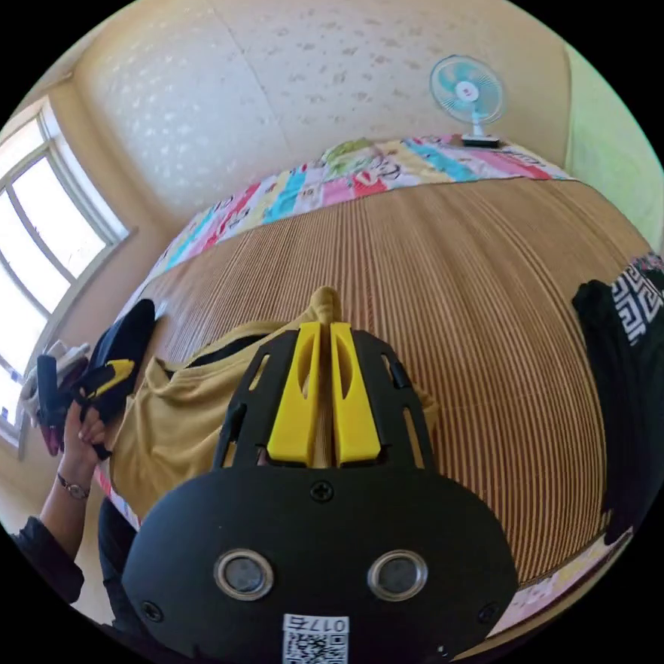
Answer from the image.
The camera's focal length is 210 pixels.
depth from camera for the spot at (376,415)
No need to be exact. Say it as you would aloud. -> seven centimetres
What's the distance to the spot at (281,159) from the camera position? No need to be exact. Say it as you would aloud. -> ninety-eight centimetres
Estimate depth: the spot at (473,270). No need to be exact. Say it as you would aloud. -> twenty-nine centimetres
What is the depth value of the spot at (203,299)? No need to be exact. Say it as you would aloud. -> forty-eight centimetres
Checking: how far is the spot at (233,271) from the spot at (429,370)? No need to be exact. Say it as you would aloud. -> fifty-one centimetres
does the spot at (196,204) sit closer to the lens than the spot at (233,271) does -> no
